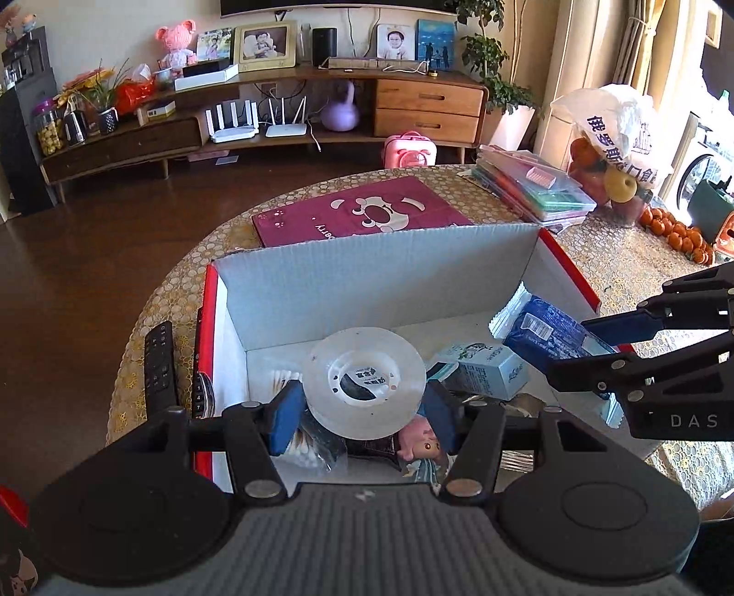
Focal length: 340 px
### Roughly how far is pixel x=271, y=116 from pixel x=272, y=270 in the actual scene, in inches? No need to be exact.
Best guess: 65 inches.

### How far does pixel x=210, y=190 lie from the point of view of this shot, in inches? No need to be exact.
Looks like 58 inches.

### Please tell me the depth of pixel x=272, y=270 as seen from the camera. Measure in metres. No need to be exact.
Close to 0.25 metres.

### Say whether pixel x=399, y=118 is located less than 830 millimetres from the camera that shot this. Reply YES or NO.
NO

